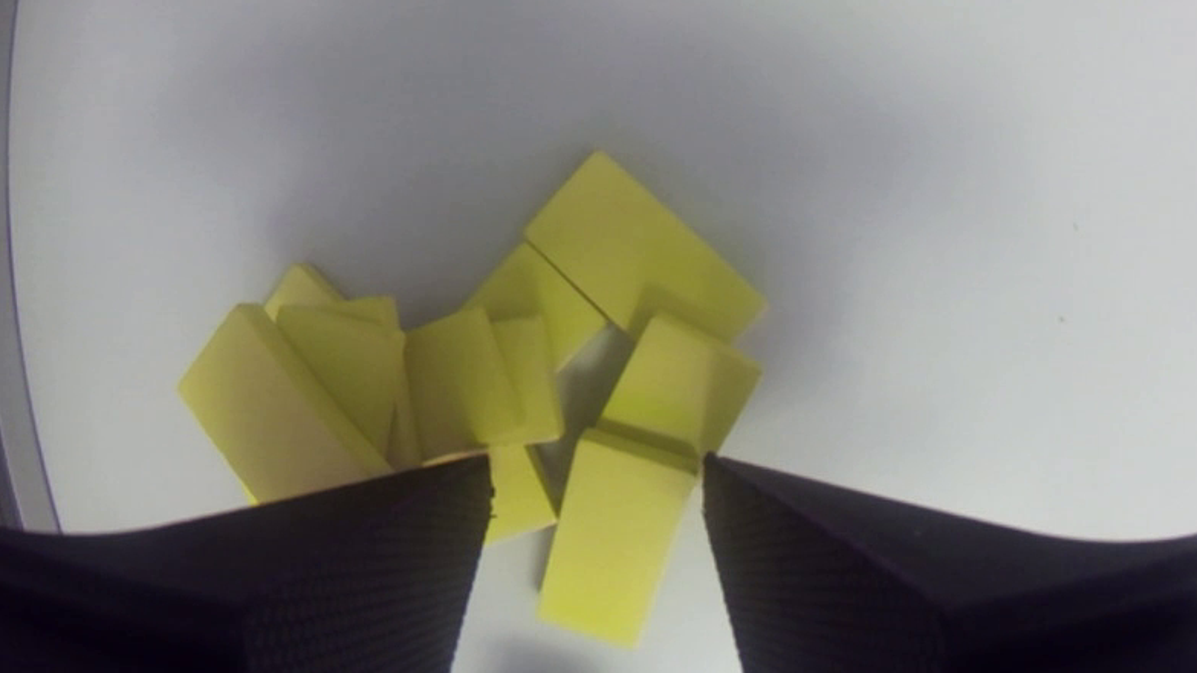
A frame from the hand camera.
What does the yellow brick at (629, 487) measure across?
2.1 centimetres

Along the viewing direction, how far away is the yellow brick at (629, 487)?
11.8 centimetres

